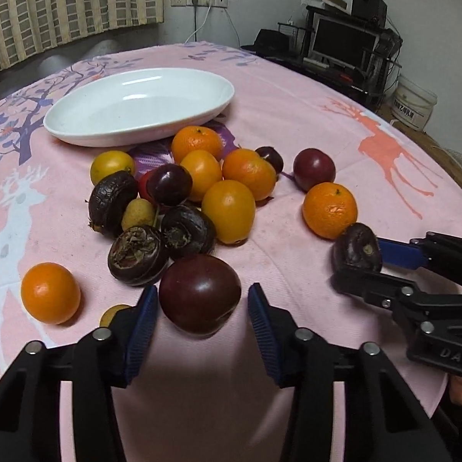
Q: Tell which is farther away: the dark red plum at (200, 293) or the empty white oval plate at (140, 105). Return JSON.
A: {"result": "empty white oval plate"}
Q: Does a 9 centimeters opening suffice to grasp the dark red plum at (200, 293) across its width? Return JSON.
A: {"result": true}
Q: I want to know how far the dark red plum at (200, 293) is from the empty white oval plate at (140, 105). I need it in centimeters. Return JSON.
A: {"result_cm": 30}
